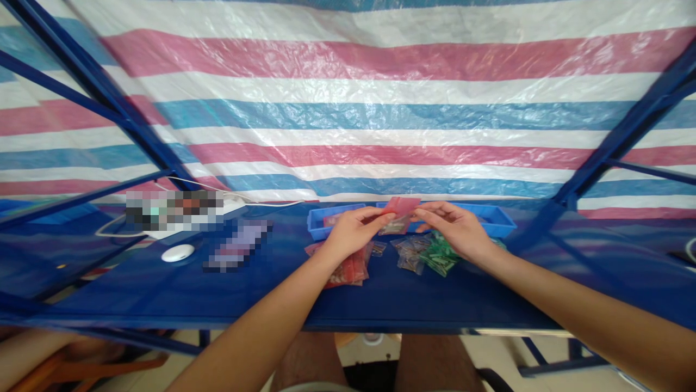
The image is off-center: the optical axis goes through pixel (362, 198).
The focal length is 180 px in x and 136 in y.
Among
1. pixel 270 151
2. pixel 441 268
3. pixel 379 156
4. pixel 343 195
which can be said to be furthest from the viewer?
pixel 343 195

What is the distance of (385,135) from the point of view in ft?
1.566

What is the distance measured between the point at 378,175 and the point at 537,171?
45.9 centimetres

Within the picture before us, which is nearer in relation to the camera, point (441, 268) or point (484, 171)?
point (441, 268)

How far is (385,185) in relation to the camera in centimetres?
57.3

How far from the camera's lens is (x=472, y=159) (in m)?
0.536

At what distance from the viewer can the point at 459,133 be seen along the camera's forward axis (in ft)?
1.624

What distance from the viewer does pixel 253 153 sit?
514mm

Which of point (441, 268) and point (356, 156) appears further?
point (356, 156)

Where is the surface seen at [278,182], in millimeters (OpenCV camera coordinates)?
(-283, -73, 595)

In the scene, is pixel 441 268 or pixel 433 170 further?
pixel 433 170

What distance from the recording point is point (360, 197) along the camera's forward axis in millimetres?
597

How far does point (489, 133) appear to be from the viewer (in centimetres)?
47.5

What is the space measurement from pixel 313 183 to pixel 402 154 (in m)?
0.286

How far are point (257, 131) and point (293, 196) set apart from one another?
0.932ft

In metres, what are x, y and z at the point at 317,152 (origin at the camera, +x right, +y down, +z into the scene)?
(-0.130, -0.176, 0.508)

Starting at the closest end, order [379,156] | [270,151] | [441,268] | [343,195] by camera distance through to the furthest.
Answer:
[441,268]
[270,151]
[379,156]
[343,195]

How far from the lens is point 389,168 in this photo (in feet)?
1.805

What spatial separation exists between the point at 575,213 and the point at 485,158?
14.25 inches

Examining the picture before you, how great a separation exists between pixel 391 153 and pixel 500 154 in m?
0.315

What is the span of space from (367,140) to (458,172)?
0.315m

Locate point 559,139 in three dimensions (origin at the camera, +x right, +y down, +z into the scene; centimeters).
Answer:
(49.1, -19.5, 44.2)

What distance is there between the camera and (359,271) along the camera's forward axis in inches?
12.03
